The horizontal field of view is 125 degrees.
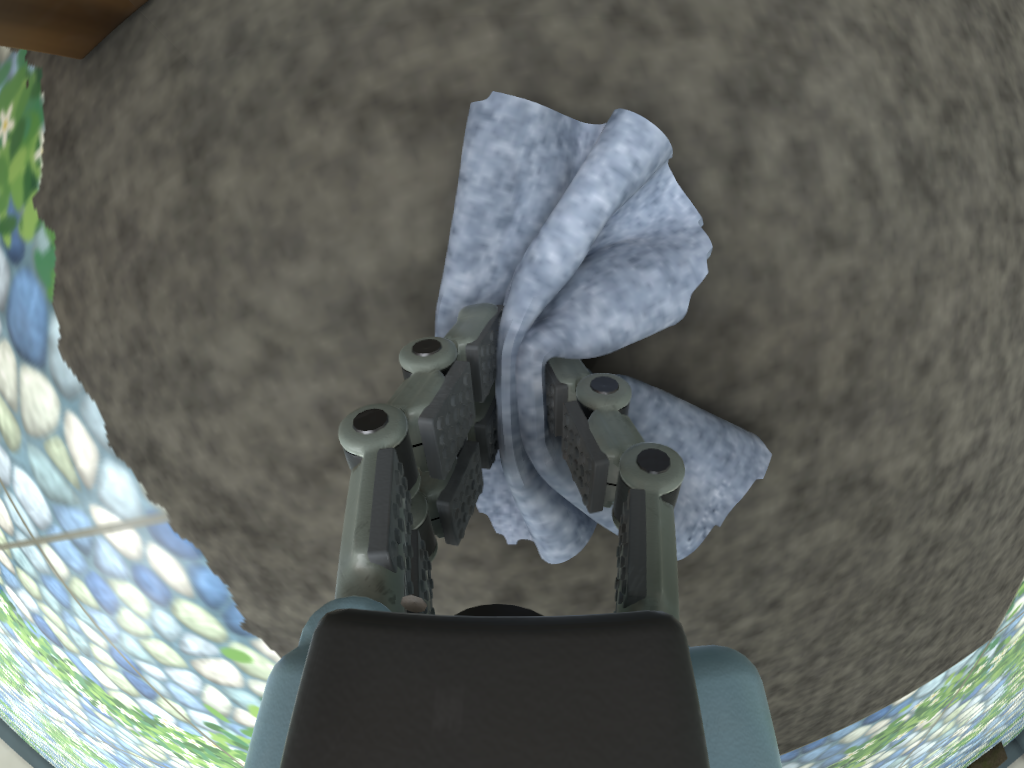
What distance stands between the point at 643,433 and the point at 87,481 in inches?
11.54

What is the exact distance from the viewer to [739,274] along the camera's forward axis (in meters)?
0.15

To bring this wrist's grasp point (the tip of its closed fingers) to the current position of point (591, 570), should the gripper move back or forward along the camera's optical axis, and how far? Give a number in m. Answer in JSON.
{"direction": "forward", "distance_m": 0.047}

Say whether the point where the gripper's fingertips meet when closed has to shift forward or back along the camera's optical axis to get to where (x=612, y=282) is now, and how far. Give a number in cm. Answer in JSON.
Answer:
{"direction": "back", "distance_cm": 2.1}

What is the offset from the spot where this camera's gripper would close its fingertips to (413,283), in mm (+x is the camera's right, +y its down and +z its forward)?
(-35, -31, 5)

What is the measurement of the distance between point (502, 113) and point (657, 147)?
0.04 meters

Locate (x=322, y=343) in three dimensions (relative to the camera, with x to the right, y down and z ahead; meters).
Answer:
(-0.068, -0.014, 0.159)

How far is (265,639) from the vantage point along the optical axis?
0.730ft

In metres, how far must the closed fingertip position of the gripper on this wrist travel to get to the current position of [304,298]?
0.08

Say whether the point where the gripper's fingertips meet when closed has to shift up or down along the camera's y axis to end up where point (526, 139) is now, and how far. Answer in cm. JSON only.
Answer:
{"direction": "up", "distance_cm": 6.5}

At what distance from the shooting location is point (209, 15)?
113 mm

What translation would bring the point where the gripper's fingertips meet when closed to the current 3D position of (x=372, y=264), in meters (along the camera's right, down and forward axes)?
(-0.049, -0.038, 0.003)

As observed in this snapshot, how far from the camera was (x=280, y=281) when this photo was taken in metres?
0.15

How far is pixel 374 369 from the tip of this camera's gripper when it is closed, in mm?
54

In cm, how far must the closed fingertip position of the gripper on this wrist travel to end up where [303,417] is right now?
8.8

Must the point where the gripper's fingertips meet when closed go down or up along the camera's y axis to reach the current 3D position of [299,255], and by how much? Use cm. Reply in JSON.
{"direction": "up", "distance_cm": 4.3}

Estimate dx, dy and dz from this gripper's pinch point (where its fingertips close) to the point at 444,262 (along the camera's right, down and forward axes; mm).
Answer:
(-25, -37, 3)

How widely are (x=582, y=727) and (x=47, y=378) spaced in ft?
0.97

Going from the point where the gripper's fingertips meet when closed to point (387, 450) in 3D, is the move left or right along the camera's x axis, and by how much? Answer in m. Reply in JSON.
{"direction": "left", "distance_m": 0.027}

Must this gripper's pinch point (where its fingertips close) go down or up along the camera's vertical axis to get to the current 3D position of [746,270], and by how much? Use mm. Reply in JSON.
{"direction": "up", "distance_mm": 37}
